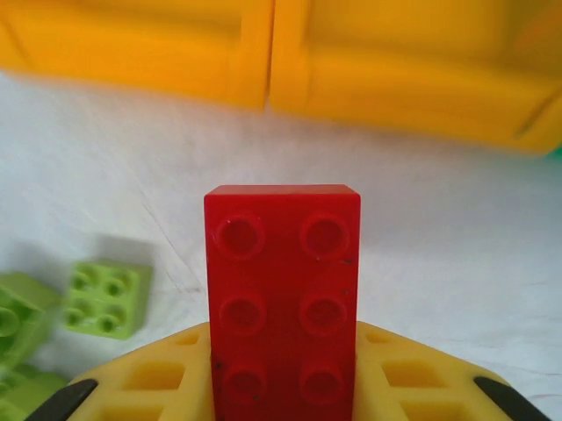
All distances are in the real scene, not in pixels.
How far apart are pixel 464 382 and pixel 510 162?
14.9cm

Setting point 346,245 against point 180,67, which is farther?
point 180,67

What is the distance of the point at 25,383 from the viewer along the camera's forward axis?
0.154m

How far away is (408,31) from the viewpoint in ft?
0.562

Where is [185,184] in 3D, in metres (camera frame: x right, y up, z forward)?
(-0.046, 0.014, 0.174)

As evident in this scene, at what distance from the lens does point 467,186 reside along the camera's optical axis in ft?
0.562

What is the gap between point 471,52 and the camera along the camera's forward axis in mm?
170

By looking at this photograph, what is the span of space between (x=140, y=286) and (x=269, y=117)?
0.102m

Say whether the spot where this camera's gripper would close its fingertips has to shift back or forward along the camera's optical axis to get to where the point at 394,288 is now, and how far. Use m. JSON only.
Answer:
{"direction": "forward", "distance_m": 0.078}

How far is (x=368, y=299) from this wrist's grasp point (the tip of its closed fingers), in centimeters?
9.0

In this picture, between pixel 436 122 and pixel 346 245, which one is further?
pixel 436 122

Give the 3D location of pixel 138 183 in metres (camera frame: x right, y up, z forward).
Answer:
(-0.070, 0.014, 0.175)

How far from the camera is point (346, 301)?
0.068 metres

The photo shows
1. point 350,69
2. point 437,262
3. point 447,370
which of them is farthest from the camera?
point 437,262

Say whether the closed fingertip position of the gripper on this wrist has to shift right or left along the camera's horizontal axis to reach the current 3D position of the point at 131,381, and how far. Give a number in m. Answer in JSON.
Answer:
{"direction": "left", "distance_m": 0.028}

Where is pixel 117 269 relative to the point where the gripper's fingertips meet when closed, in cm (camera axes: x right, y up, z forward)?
(-7.4, 0.9, 6.2)

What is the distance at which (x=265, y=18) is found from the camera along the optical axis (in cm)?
11.8

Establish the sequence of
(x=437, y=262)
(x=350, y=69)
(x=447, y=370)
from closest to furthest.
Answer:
(x=447, y=370) < (x=350, y=69) < (x=437, y=262)

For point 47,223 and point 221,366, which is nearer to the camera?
point 221,366

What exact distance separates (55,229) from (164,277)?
62mm

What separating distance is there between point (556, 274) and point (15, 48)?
26.7 centimetres

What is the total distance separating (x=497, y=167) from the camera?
171mm

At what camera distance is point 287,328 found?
6.9 cm

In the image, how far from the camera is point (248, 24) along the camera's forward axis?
0.121 meters

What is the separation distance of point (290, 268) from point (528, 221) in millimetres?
160

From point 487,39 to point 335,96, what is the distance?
9.5 cm

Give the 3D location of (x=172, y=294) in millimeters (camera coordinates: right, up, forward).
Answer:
(-52, -41, 173)
